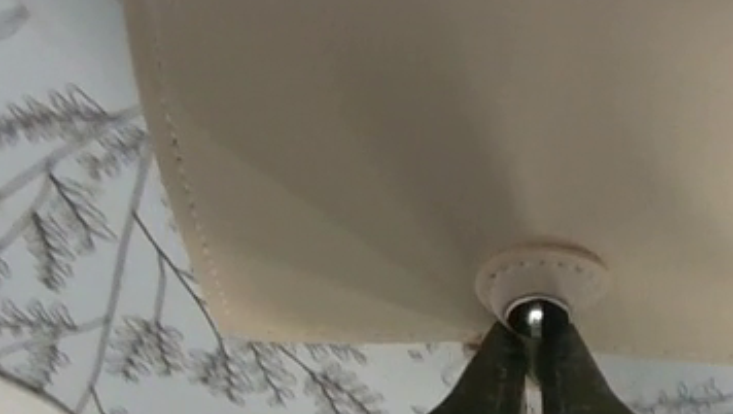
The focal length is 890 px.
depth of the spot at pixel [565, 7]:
11.2 cm.
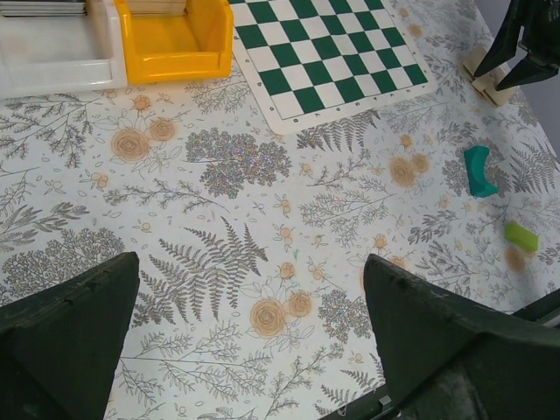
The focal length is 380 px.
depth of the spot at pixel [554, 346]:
6.0 cm.
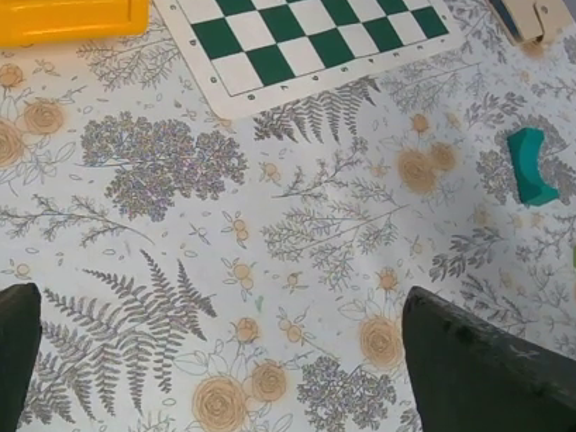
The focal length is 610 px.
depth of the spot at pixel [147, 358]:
39.5 cm.
